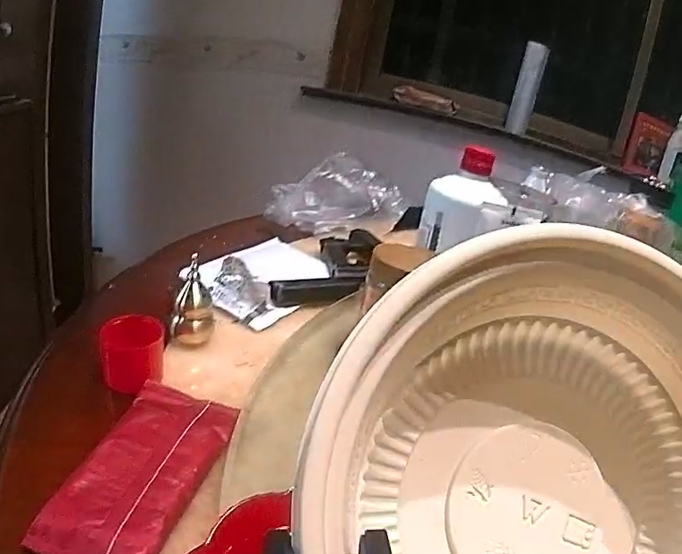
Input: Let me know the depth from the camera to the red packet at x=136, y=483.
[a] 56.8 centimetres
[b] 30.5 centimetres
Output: b
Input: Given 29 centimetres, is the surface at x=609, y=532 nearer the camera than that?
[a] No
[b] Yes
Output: b
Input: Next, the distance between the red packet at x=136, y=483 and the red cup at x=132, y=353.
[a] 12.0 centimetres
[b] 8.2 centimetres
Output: a
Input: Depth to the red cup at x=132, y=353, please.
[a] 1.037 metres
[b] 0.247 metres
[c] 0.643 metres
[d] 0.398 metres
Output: d
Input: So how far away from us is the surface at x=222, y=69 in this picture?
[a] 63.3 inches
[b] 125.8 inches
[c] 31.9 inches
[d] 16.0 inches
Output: a
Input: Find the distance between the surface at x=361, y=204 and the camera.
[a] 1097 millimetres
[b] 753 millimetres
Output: b
